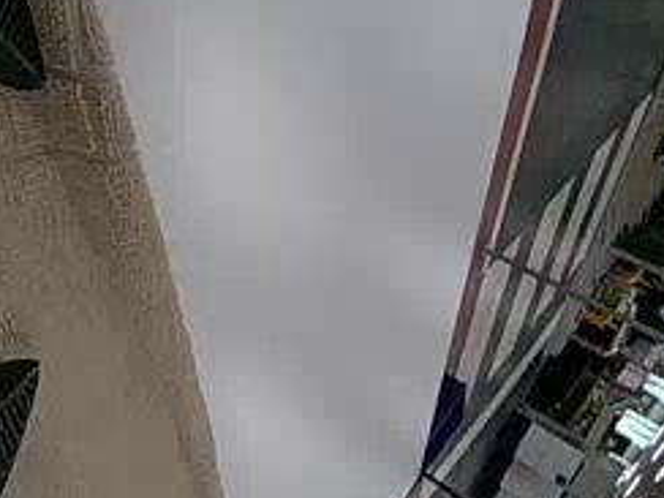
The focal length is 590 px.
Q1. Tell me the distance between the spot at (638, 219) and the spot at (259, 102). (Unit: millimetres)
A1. Roughly 8997 mm

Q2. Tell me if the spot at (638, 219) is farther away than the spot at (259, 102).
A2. Yes

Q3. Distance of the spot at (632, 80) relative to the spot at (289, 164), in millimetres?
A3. Roughly 5446 mm

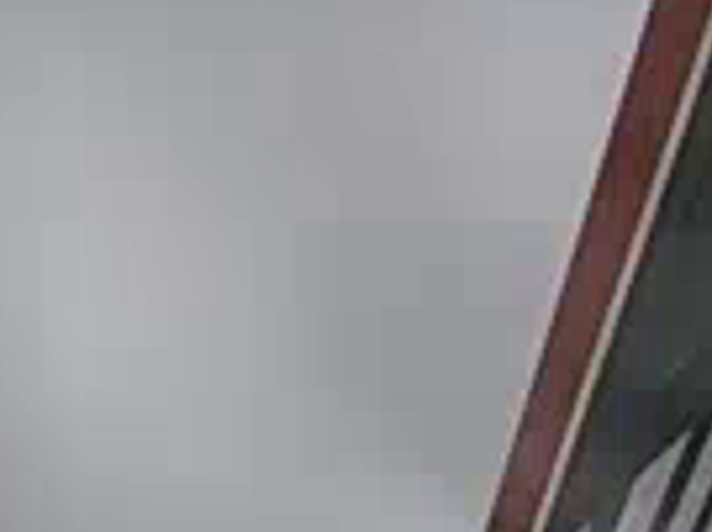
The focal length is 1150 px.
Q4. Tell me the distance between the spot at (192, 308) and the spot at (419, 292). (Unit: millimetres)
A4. Roughly 159 mm

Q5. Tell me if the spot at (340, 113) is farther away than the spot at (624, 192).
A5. No

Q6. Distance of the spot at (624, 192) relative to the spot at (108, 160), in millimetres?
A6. Roughly 2922 mm

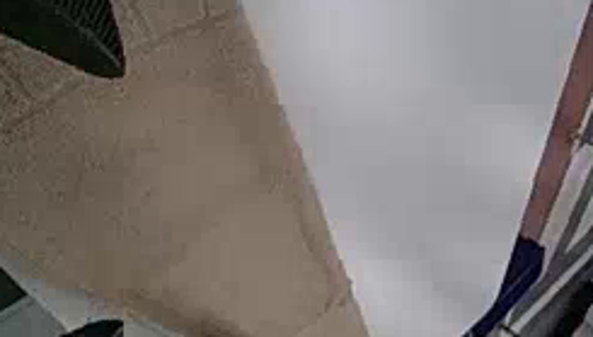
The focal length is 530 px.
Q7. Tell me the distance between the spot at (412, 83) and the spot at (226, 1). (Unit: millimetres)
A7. Roughly 206 mm

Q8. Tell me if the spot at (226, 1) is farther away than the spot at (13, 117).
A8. Yes

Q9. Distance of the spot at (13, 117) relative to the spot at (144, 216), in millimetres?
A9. Roughly 98 mm

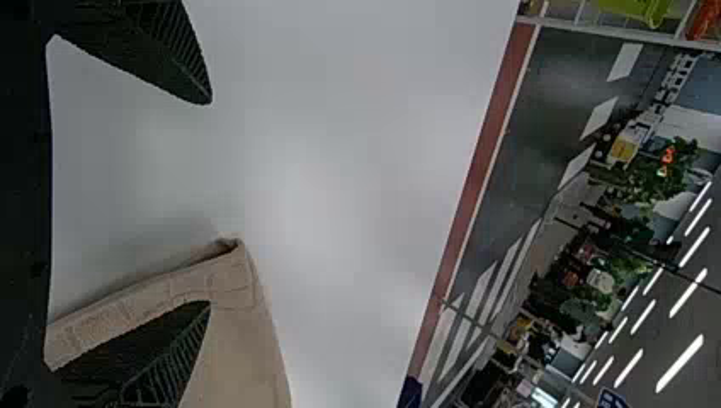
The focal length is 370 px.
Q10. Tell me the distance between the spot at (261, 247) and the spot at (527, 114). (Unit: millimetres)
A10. Roughly 3525 mm

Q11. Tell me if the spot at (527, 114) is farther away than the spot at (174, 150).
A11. Yes

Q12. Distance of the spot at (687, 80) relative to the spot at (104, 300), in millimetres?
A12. Roughly 12022 mm

